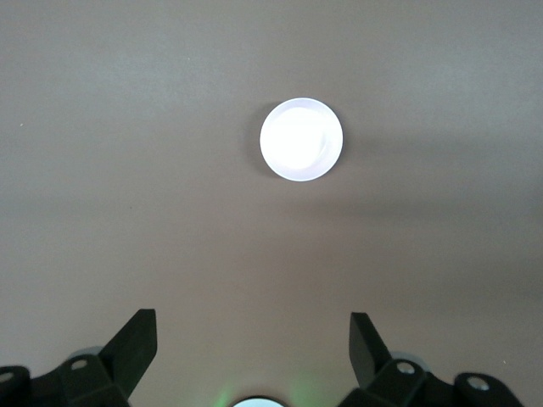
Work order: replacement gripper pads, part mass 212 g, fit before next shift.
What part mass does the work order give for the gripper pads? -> 212 g
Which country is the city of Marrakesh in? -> Morocco
In this picture, how far from the camera is point (229, 393)? -> 25.9 inches.
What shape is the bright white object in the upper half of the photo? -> Round
please estimate depth for point (226, 180) -> 21.3 inches.
The pale disc at pixel (302, 139) and point (30, 331): which one is nearer to the camera? -> The pale disc at pixel (302, 139).
What's the distance from my viewpoint to point (69, 241)? -> 22.4 inches.
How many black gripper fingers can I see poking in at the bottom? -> Two
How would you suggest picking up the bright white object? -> Gently, by its edges
